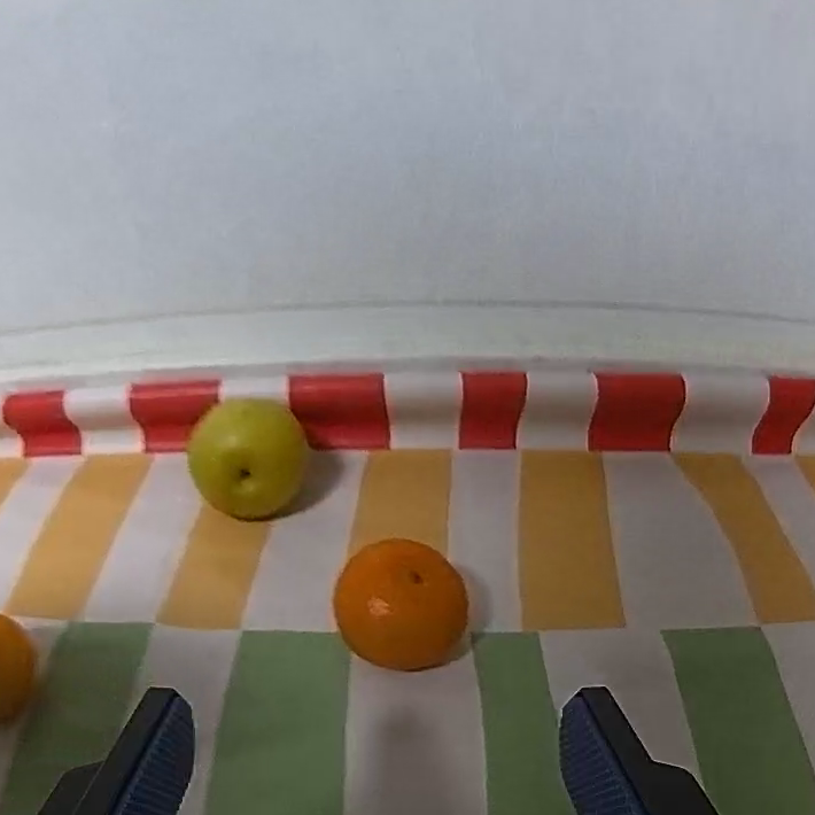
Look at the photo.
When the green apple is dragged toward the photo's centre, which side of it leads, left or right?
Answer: right
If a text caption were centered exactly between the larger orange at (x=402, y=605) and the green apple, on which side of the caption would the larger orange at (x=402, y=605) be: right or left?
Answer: right
